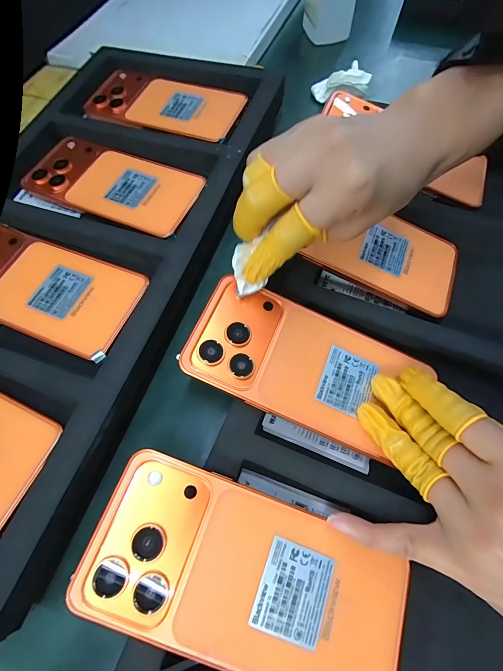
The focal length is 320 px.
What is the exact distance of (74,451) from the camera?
7.27 inches

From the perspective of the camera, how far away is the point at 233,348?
200 mm

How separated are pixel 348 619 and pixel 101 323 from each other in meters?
0.23

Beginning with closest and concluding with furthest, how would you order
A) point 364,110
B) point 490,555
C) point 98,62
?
point 490,555 → point 364,110 → point 98,62

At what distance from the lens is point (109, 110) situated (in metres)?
0.34

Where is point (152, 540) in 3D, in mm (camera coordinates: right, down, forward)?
(-48, 100, 158)

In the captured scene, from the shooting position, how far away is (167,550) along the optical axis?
0.16 m

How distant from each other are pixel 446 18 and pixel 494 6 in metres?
0.40

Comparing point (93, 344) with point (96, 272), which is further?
point (96, 272)

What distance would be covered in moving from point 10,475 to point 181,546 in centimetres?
11.2

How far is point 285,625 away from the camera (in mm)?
157

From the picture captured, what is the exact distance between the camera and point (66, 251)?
0.26 metres

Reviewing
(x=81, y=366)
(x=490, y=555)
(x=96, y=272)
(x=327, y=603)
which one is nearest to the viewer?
(x=490, y=555)

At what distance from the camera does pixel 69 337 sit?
22.9cm

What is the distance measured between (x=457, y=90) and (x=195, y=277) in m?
0.20

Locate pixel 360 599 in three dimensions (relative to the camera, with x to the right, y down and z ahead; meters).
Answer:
(0.058, 0.140, 0.172)

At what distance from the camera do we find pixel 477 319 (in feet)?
0.84

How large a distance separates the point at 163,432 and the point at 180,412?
0.71 inches

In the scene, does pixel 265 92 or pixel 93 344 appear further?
pixel 265 92

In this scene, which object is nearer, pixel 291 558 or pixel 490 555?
pixel 490 555

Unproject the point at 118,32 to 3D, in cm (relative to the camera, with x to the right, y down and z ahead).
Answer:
(-18.6, -42.3, 45.1)

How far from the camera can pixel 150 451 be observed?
0.17m

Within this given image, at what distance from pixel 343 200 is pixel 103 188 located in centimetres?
23.2
